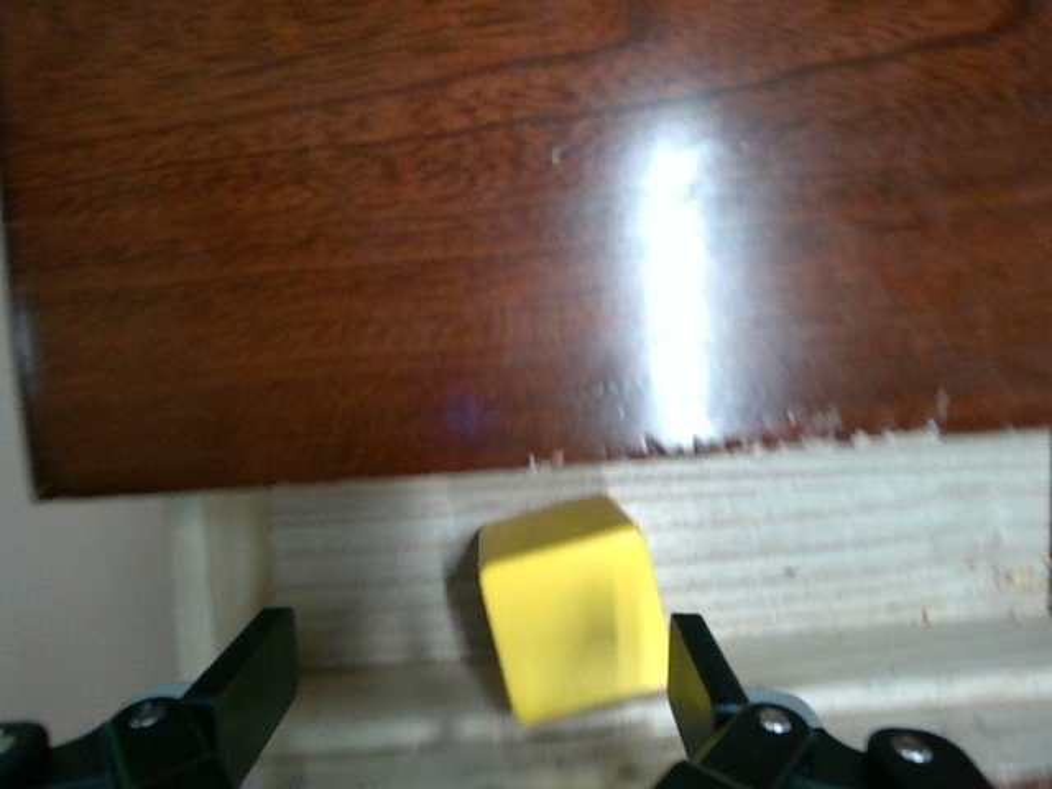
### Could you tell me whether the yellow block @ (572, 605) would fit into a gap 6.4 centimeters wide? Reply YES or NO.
YES

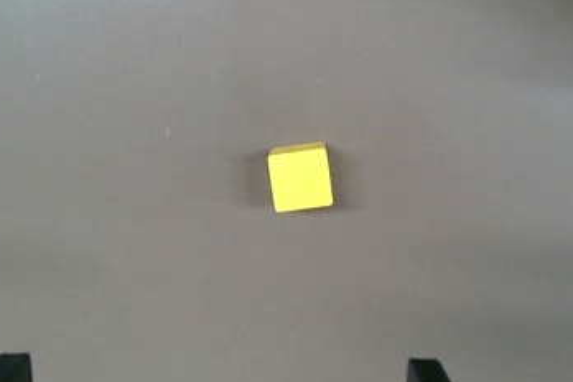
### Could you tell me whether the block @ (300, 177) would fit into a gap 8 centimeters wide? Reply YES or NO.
YES

